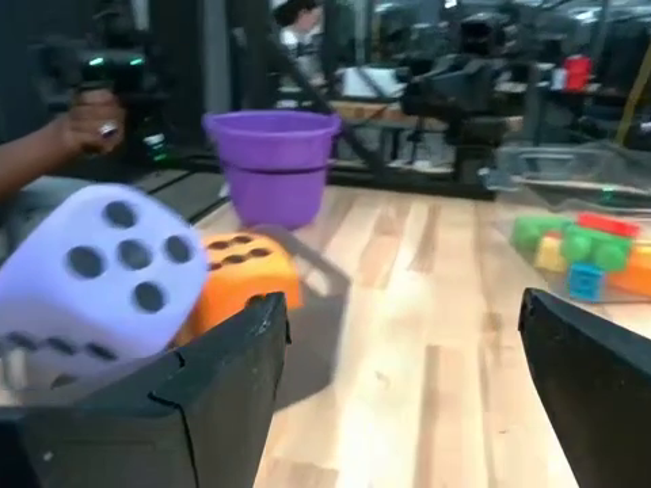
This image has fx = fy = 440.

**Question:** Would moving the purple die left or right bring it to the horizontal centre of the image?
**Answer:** Right

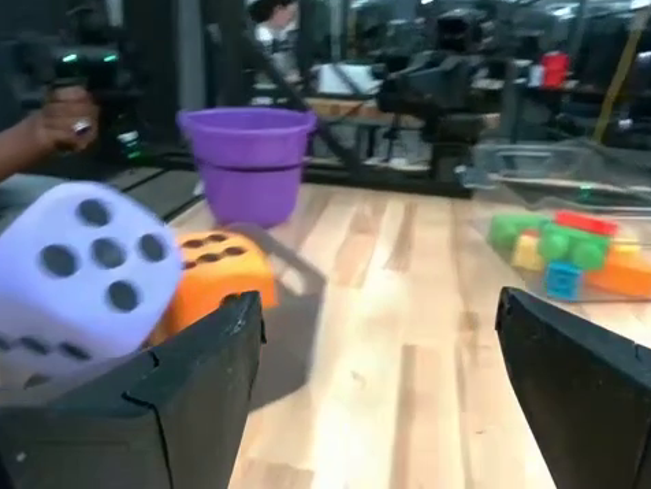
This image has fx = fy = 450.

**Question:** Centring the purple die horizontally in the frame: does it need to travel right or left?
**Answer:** Right

